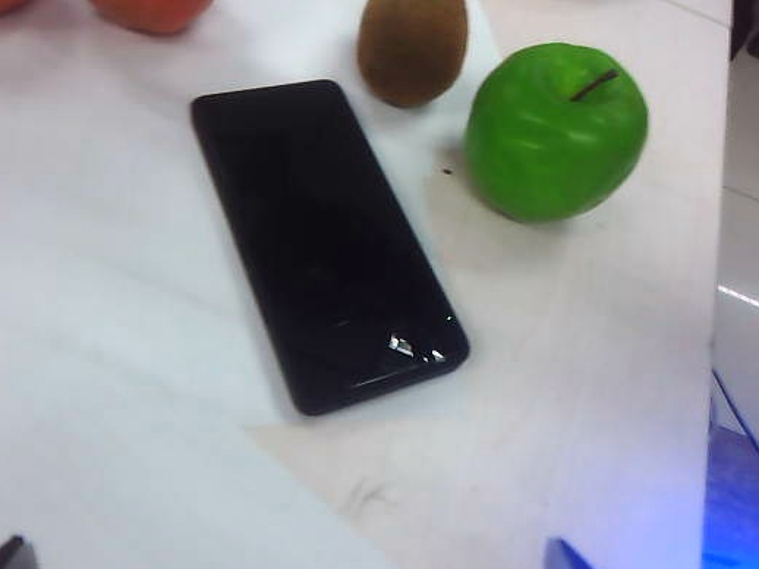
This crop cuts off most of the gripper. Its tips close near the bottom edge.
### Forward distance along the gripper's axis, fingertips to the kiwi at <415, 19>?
11.1 inches

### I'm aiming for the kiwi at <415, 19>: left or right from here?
Right

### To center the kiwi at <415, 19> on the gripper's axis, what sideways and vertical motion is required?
Right by 1.5 inches, up by 1.3 inches

